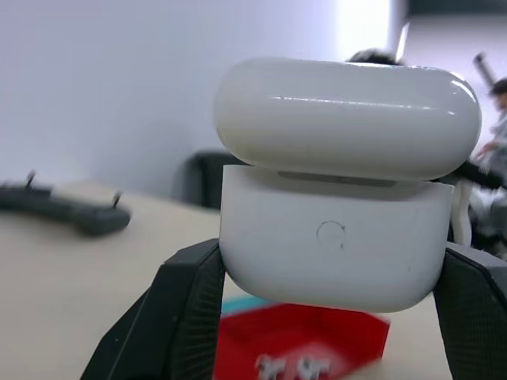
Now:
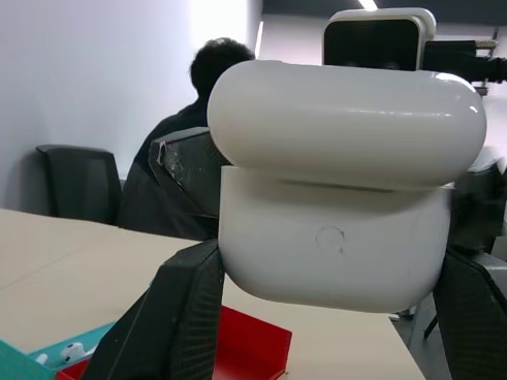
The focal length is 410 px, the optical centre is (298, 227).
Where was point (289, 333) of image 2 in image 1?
[386, 323]
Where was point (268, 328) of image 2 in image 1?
[364, 317]
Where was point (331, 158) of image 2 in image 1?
moved
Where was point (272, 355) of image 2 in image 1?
[369, 342]
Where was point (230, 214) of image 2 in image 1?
moved
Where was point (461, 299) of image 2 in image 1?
on the gripper
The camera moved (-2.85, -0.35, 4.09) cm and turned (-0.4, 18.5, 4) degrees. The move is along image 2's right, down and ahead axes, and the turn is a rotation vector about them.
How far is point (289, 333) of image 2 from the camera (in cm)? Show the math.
Same point in image 1: (386, 323)
Lens distortion: small
Corrected for the turn = (386, 323) rotated by (0.4, -18.5, -4) degrees = (258, 317)
Shift in x = 258 - 289 = -31 px
Pixels from centre = 258 - 298 = -40 px
Depth = (focal length * move right - pixels from centre * move ahead) / shift = (410 * (-2.85) - (-40) * 4.09) / (-31) = (-1168.5 - (-163.6)) / (-31) = -1004.9 / (-31) = 32.4 cm
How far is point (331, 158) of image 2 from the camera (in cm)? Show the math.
Same point in image 1: it moved, so can't triangulate
Estimated depth ≈ 7.3 cm
